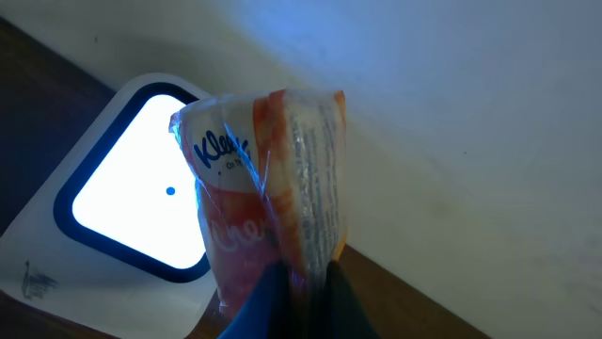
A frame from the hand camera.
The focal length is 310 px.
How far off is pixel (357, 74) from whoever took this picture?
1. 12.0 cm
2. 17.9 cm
2. 17.9 cm
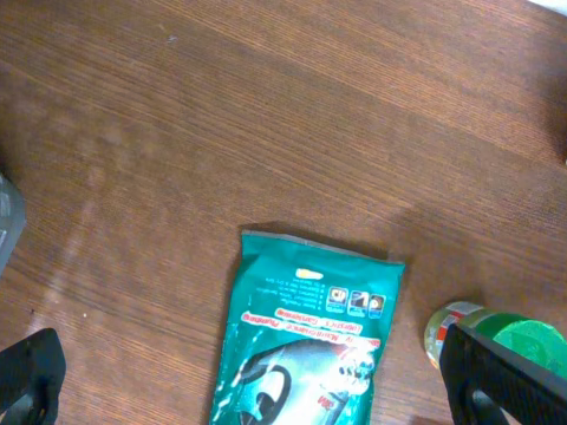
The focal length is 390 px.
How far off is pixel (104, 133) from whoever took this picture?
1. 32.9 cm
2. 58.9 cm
1. 32.9 cm
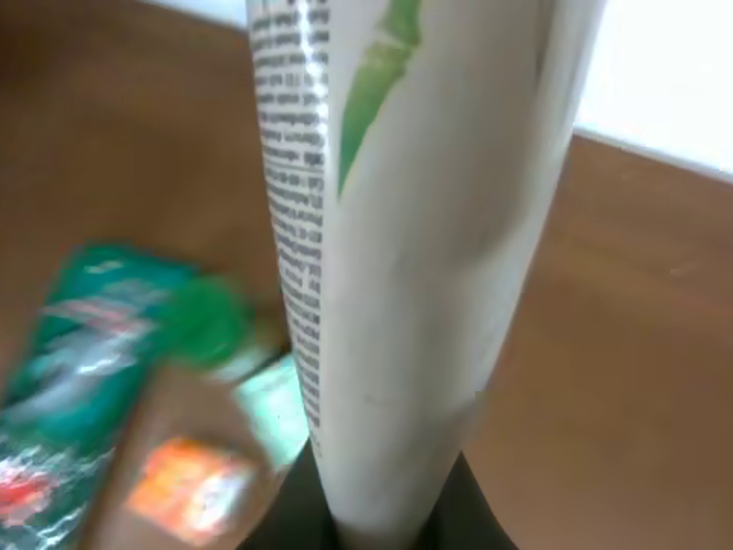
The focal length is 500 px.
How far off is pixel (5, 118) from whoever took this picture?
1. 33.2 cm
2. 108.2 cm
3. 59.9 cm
3. 59.9 cm
